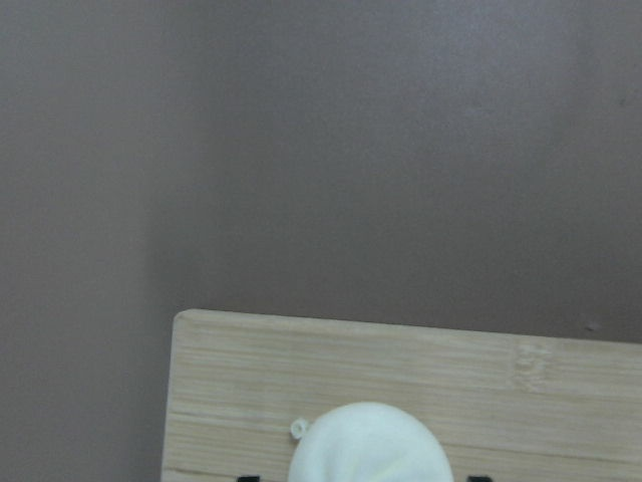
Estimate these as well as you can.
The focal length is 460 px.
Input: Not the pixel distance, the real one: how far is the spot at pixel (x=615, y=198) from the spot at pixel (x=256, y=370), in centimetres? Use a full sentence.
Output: The real-world distance between the spot at pixel (x=615, y=198) and the spot at pixel (x=256, y=370) is approximately 16.5 centimetres.
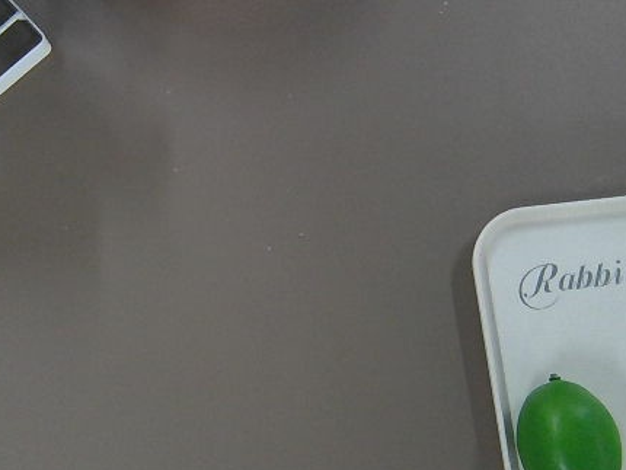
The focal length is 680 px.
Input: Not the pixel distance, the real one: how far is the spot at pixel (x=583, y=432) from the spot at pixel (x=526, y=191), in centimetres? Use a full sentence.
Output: The real-world distance between the spot at pixel (x=583, y=432) and the spot at pixel (x=526, y=191) is approximately 15.3 centimetres.
